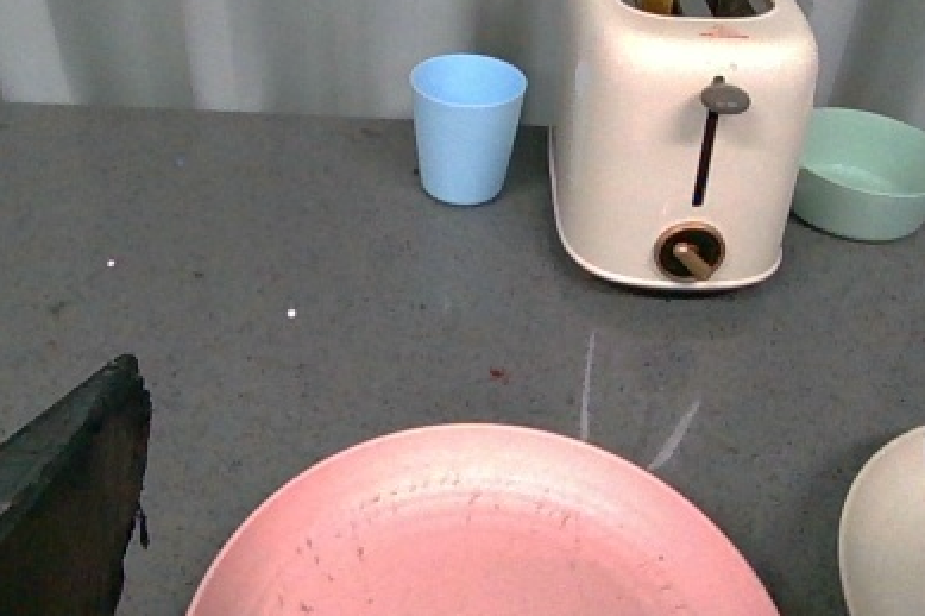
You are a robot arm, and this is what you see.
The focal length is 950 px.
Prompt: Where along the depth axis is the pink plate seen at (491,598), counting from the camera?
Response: About 39.8 centimeters

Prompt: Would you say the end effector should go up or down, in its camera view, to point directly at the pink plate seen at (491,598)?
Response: Down

